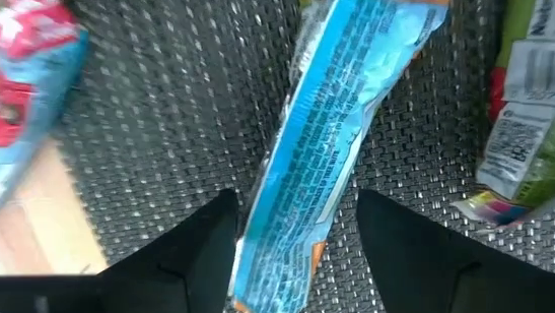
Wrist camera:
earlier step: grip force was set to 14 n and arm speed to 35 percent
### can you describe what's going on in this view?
a camera is looking down at a dark, woven-looking surface with several shiny packages on it. a long blue wrapper with orange bits runs through the middle, with a green package on the right and a blurry red and blue one on the left. two dark gripper fingers reach in from the bottom.

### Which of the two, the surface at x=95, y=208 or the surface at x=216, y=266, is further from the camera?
surface at x=95, y=208

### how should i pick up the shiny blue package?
gently, across its narrow sides

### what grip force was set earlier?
14 n

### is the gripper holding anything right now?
it doesn't look like it's gripped anything yet, though the fingers are on either side of the blue wrapper.

